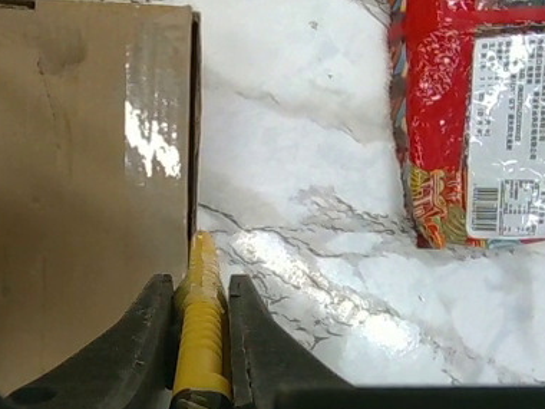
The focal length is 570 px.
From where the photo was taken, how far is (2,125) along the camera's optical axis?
0.209m

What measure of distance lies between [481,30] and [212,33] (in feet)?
0.427

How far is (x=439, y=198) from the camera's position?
11.52 inches

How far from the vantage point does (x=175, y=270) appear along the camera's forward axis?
0.216m

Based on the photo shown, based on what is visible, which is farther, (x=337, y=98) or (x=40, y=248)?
(x=337, y=98)

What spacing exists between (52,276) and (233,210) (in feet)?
0.338

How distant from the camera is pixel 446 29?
279 millimetres

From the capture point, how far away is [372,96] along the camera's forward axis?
0.302 m

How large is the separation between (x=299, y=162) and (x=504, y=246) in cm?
12.1

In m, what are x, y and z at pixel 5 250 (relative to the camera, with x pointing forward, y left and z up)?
(0.208, 0.103, -0.018)

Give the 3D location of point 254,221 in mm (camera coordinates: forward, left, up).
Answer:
(288, 10, -9)

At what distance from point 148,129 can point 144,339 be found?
0.133 meters

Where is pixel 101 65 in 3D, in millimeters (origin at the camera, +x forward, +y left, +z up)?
(215, 67, 54)

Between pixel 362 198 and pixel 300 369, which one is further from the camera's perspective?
pixel 362 198

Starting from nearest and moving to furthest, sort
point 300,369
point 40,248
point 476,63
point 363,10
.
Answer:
point 300,369
point 40,248
point 476,63
point 363,10

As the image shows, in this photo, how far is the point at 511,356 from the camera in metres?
0.313

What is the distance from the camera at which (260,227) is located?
0.948 feet

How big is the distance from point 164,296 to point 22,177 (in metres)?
0.116

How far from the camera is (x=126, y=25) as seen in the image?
217 millimetres

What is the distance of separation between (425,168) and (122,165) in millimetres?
152

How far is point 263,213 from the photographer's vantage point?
28.9cm

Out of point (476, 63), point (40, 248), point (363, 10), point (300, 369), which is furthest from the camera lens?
point (363, 10)

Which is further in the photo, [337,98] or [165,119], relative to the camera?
[337,98]
